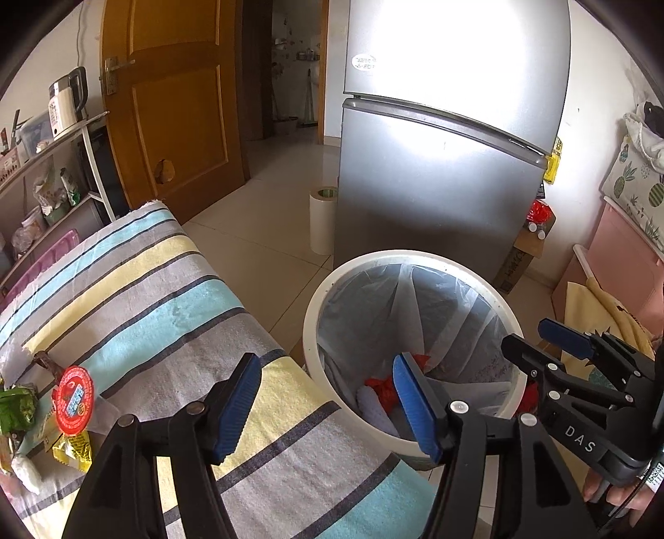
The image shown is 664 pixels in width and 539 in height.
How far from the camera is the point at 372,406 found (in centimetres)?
30.4

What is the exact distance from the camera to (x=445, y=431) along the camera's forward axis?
6.5cm

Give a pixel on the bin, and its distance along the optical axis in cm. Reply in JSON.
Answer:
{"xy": [315, 307], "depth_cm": 24.9}

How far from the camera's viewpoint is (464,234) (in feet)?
1.772

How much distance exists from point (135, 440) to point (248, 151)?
2.497 metres

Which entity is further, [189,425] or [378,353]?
[378,353]

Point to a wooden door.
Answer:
[174, 95]

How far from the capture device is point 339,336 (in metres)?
0.304

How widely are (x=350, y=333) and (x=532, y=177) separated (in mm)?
492

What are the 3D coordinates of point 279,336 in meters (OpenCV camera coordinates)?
(-0.154, 0.142, 0.765)

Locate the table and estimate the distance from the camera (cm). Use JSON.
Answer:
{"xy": [137, 299], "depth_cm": 19.1}

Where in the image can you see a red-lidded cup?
(74,392)

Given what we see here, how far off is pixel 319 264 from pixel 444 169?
0.619m

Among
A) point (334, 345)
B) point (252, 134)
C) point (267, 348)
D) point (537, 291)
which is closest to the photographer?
point (267, 348)

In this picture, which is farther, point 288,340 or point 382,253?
point 288,340

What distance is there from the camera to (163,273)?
215 millimetres

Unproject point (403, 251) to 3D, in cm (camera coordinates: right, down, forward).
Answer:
(9.5, -5.0, 31.5)

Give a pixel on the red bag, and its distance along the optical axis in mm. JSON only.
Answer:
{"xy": [383, 387], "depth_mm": 358}

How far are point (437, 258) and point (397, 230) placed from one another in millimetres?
348

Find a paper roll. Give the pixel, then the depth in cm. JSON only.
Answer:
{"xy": [321, 219], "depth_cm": 90.6}

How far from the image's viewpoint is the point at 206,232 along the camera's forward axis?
113.0 centimetres

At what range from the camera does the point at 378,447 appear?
12.9 cm

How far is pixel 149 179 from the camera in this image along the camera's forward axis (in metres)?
0.881
